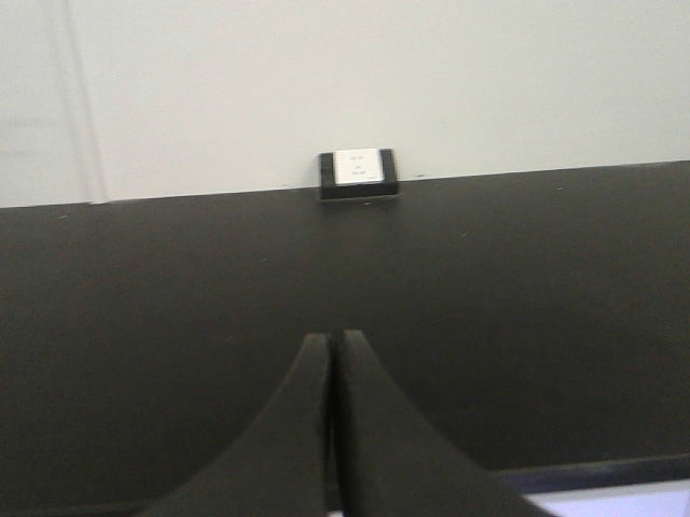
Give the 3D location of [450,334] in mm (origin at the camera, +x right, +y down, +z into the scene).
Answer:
(119, 100, 532)

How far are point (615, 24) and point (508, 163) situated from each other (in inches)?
11.83

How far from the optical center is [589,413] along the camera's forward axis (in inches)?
16.54

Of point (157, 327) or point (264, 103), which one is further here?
point (264, 103)

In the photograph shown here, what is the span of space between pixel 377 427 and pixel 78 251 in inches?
32.12

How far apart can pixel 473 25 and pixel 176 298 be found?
700 mm

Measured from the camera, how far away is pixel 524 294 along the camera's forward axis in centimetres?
59.8

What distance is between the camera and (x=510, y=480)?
37.0 cm

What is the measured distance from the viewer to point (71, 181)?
3.345ft

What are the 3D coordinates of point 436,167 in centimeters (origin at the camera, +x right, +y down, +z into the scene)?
(20.7, -13.3, 104.5)

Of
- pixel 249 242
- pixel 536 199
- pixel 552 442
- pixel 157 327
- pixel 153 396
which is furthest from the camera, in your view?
pixel 536 199

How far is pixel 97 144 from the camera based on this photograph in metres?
1.00

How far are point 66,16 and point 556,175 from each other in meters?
0.93

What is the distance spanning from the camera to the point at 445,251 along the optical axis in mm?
721

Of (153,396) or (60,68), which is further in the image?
(60,68)

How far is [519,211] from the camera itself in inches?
33.41

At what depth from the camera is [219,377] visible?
0.49 m

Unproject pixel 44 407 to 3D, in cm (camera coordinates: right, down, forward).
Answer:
(-24.9, 15.1, 46.6)

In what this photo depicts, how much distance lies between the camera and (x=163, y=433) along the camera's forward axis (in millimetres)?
429

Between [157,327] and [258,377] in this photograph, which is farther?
[157,327]

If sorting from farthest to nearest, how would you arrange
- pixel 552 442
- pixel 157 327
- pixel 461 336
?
pixel 157 327 > pixel 461 336 > pixel 552 442

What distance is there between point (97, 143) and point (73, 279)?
382 millimetres

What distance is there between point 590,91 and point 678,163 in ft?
0.79
